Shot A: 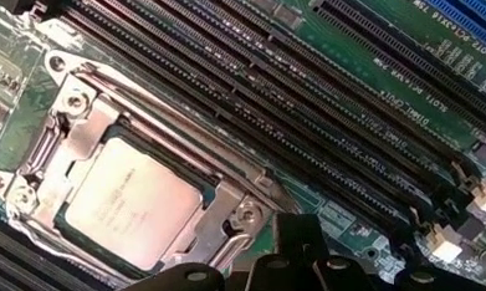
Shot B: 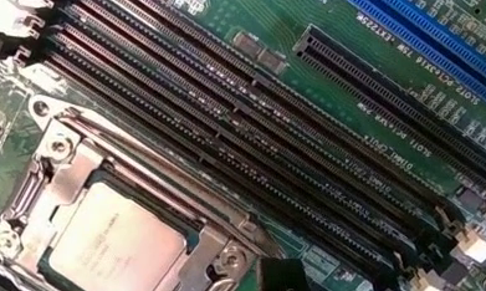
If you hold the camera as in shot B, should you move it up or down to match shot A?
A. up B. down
B. down
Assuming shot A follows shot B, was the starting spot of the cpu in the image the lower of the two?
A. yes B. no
A. yes
